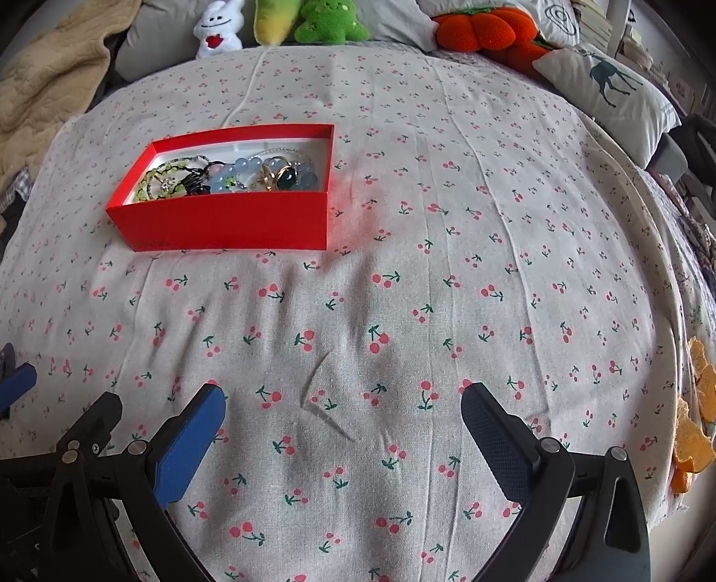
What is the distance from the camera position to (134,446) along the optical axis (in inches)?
2.11

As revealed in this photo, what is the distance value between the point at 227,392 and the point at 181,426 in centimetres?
8.5

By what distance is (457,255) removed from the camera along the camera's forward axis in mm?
207

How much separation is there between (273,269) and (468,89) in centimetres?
44.1

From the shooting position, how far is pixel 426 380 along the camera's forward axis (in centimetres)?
15.6

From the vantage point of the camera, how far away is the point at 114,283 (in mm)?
172

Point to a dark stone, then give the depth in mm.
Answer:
[285, 175], 181 mm

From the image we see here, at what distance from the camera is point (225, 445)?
129 millimetres

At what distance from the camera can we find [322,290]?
188mm

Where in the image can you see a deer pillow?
(607, 85)

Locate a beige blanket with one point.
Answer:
(45, 85)

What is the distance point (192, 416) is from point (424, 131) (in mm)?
343

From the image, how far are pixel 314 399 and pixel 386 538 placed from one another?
9.1 cm

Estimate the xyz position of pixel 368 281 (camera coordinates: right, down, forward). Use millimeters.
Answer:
(7, -7, 191)

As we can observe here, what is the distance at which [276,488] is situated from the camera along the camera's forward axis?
11.8cm

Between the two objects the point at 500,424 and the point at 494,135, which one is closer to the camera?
the point at 500,424

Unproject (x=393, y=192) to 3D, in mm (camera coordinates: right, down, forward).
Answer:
(32, -87, 239)

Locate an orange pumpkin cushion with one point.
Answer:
[483,29]

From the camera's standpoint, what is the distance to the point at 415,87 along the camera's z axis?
0.347 m

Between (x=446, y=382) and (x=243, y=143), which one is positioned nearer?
(x=446, y=382)

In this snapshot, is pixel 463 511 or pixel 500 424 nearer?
pixel 500 424
